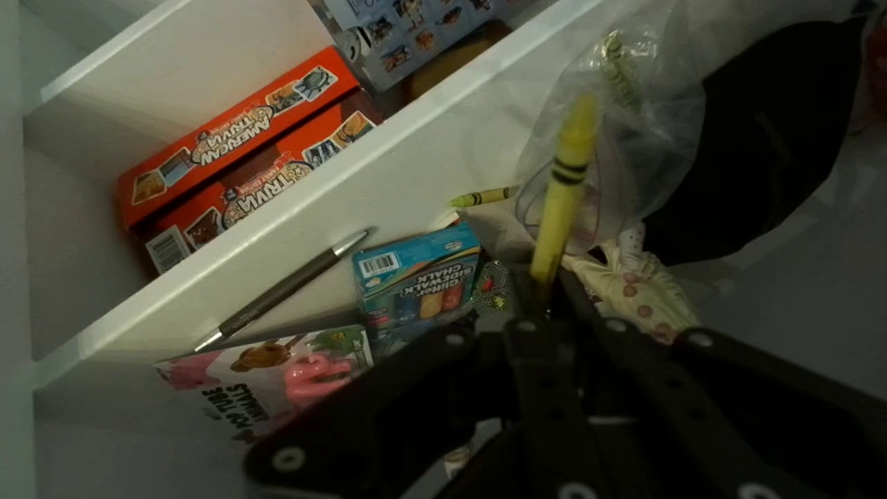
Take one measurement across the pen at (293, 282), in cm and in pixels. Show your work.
Actual size ≈ 14.1 cm
Edge pixels: (196, 352), (372, 226)
Size in pixels = sqrt((372 - 196)^2 + (352 - 226)^2) = 216 px
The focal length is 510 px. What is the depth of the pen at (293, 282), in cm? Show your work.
Distance from the camera = focal length * actual size / size in pixels = 510 * 14.1 / 216 = 33.3 cm
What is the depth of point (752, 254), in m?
0.572
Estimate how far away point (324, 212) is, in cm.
30.4
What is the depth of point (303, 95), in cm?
51.0
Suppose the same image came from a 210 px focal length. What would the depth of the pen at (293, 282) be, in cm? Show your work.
Distance from the camera = focal length * actual size / size in pixels = 210 * 14.1 / 216 = 13.7 cm
